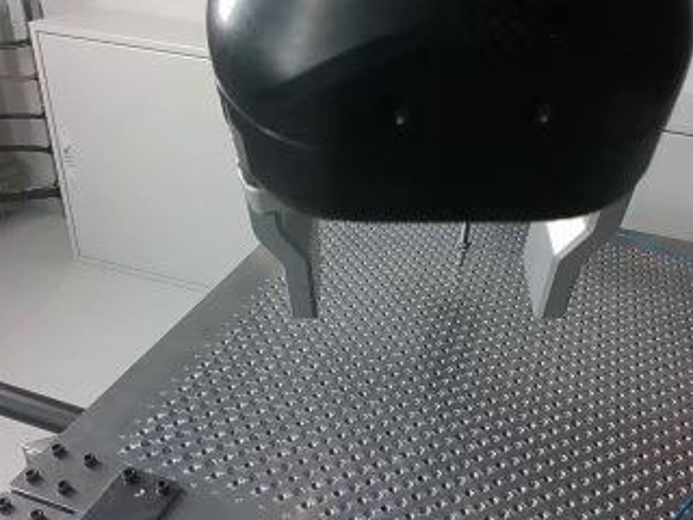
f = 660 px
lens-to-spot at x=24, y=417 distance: 0.63 meters
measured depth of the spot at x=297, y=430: 0.59 meters
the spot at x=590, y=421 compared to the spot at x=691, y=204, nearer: the spot at x=590, y=421
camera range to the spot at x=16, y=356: 1.72 meters
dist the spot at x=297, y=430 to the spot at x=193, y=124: 1.28 meters
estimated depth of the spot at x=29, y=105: 2.15 meters
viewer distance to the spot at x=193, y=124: 1.71 meters
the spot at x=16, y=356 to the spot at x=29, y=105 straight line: 0.87 meters
